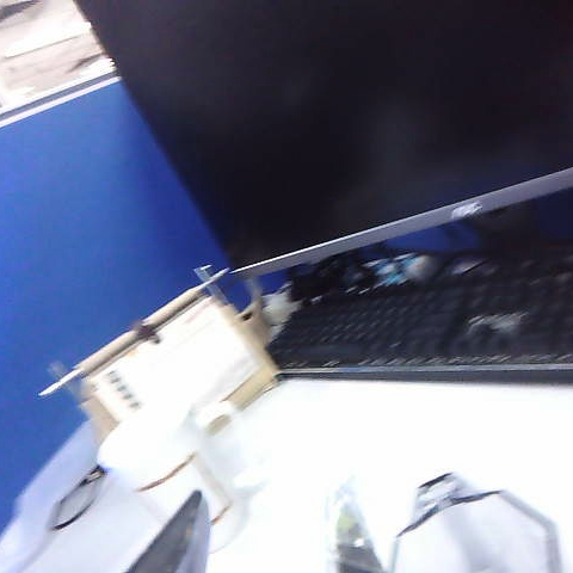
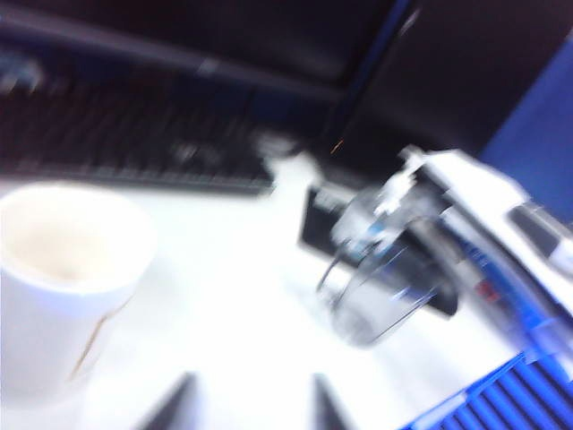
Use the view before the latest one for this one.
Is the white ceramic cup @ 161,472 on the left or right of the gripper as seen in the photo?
Left
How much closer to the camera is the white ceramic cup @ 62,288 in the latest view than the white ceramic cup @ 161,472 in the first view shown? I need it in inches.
9.6 inches
